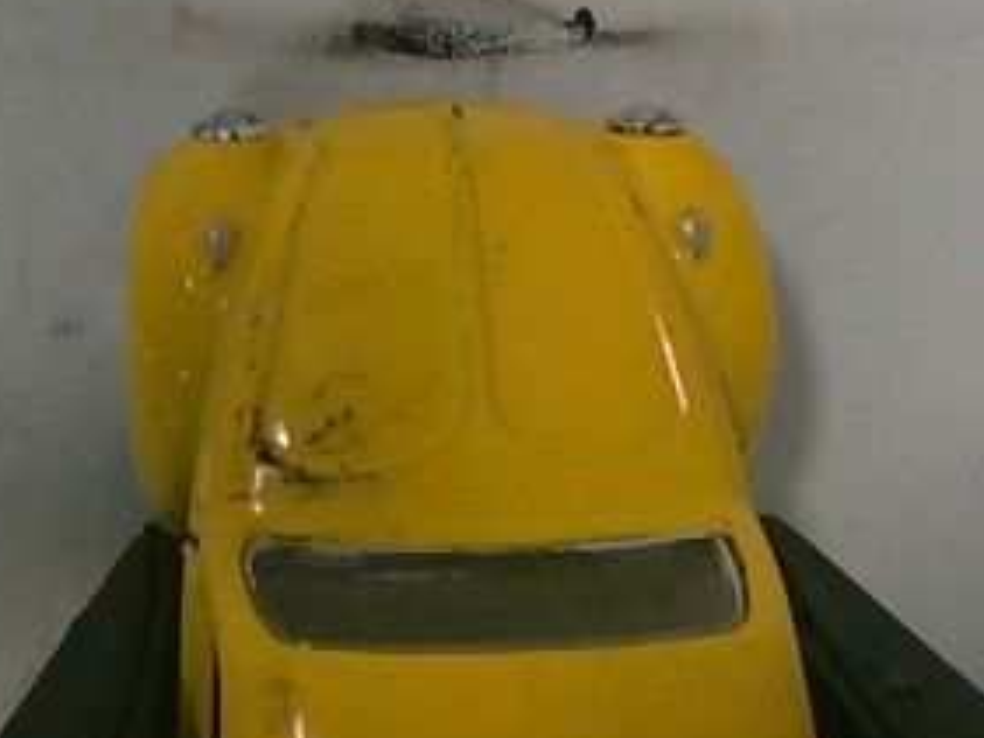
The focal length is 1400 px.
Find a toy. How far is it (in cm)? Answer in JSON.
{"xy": [467, 585], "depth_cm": 8.1}
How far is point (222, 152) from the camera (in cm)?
9.9
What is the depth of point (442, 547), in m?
0.08
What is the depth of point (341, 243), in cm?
9.2
